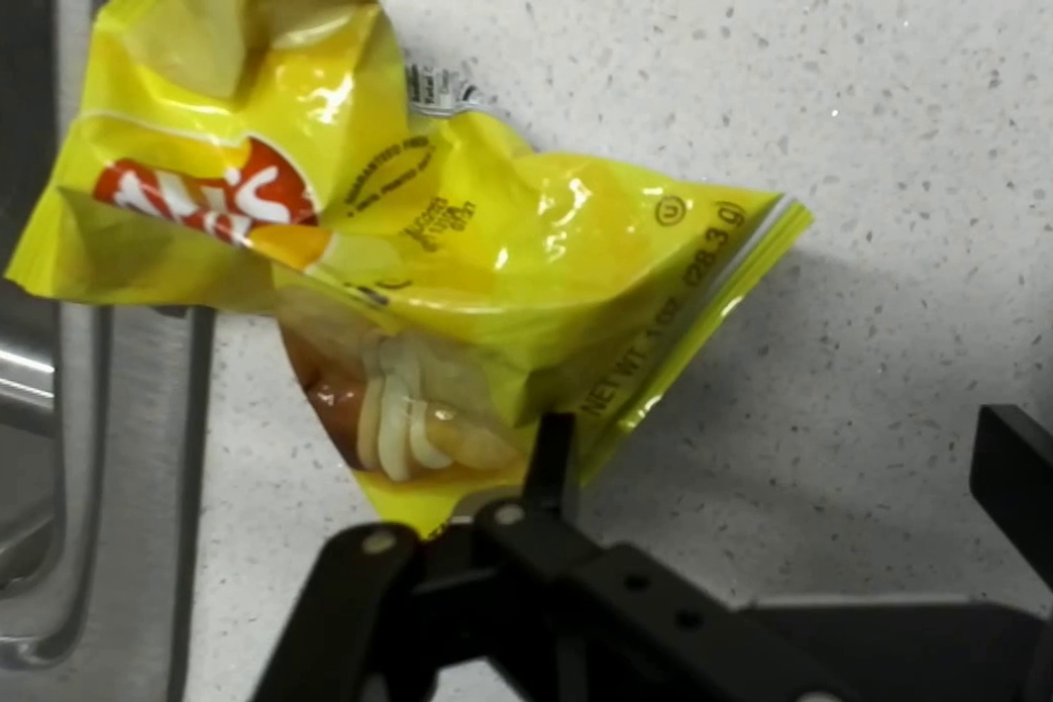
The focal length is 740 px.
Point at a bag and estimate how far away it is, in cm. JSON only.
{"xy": [469, 241], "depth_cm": 15.6}
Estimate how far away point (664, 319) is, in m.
0.148
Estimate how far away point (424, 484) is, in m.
0.176
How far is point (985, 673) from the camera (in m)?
0.081
